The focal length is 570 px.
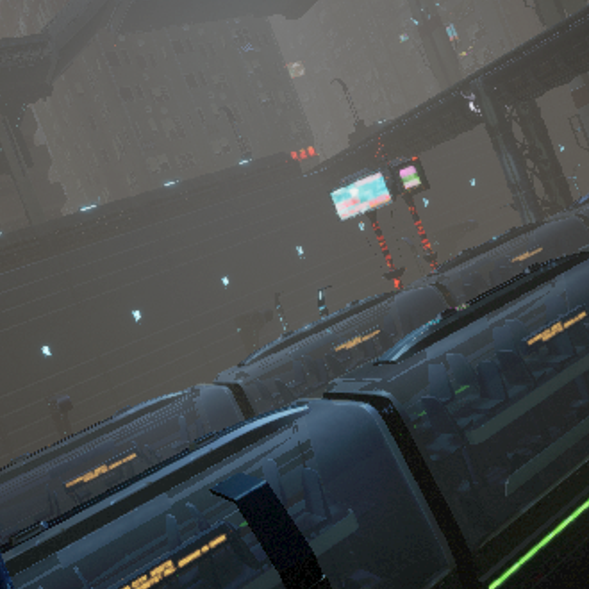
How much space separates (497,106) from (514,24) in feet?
162

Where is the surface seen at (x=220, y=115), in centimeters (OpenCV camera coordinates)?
(-655, -1520, 4810)

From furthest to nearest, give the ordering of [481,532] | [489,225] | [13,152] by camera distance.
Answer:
1. [489,225]
2. [13,152]
3. [481,532]

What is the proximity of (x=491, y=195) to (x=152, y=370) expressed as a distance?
3179 cm

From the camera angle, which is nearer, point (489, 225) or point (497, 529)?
point (497, 529)

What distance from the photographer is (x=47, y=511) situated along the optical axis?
13671mm

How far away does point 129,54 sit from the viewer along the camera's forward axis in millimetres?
44236

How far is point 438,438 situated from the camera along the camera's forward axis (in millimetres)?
11451

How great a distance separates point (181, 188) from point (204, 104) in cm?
1546

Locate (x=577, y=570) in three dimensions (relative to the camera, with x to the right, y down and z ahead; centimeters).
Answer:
(464, 467, 1062)

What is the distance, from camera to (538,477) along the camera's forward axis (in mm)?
11101

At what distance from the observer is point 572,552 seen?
10.5 m

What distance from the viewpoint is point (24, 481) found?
1073 inches

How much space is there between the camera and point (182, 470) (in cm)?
803

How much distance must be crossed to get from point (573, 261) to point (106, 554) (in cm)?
1228

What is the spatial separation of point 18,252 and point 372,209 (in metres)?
18.6

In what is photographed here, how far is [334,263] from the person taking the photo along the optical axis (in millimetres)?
39780

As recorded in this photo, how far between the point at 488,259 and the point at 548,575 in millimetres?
15843

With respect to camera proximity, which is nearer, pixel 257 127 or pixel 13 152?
pixel 13 152

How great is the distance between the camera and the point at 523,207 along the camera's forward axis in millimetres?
30593

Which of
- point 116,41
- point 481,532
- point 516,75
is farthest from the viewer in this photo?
point 116,41

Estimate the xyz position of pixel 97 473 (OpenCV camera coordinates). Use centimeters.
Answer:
(-467, 422, 1279)

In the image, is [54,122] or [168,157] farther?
[54,122]
